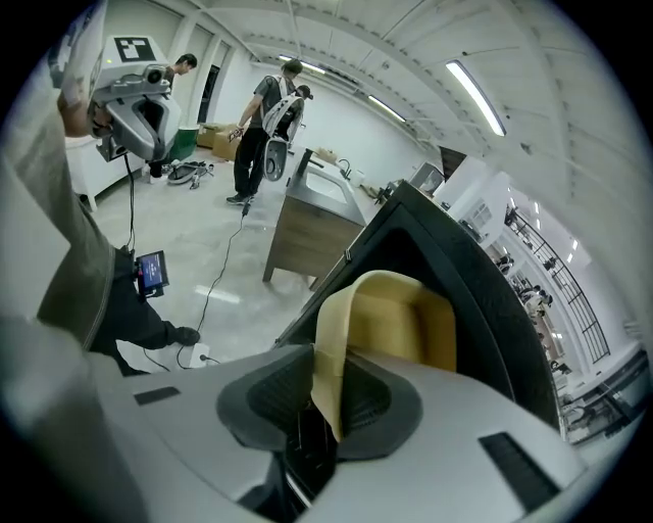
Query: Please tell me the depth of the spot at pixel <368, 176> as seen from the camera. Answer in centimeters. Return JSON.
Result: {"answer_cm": 468.6}
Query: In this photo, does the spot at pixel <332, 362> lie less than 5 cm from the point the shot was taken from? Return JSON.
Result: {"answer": false}
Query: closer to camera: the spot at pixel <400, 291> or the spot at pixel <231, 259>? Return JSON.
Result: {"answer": "spot at pixel <400, 291>"}
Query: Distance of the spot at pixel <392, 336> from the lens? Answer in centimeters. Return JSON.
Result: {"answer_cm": 14.0}
